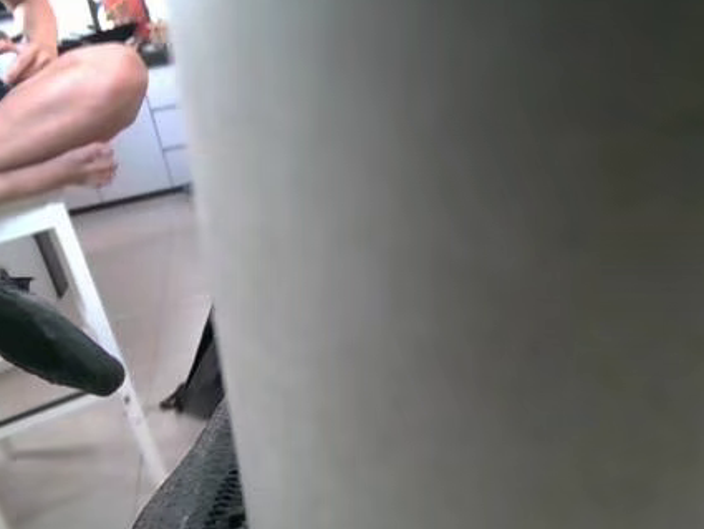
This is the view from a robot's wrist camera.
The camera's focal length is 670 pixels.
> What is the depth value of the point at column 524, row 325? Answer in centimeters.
Approx. 5.3 centimeters
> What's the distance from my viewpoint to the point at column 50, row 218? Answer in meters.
Approx. 1.036 meters
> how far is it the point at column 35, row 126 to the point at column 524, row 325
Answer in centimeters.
Approx. 109.5 centimeters
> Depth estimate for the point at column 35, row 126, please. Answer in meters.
Approx. 1.018 meters
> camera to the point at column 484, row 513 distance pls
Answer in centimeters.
Approx. 5.7 centimeters
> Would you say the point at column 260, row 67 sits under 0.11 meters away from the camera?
Yes
